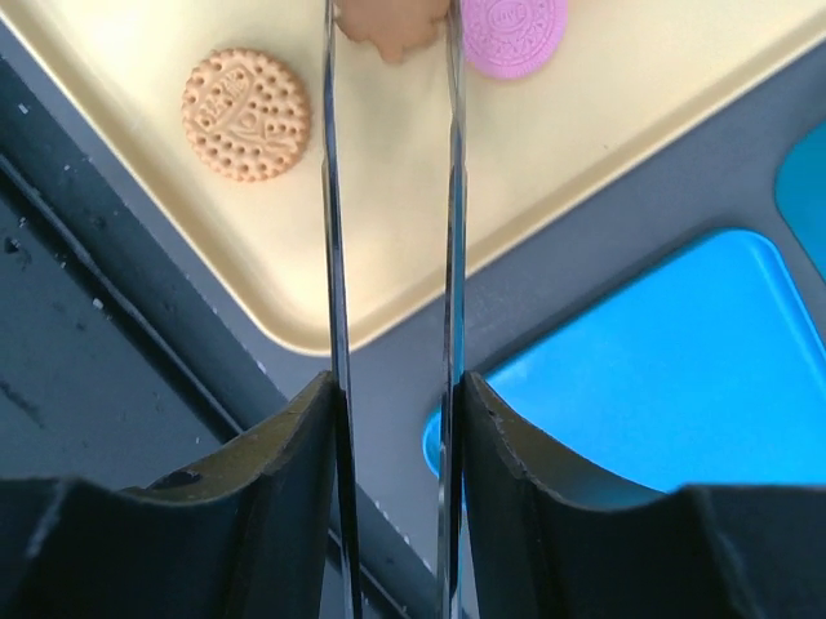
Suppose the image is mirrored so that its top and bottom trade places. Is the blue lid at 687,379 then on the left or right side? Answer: right
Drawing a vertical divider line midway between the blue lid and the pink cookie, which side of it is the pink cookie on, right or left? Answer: left
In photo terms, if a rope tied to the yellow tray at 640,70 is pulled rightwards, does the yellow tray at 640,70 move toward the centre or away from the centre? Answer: away from the centre
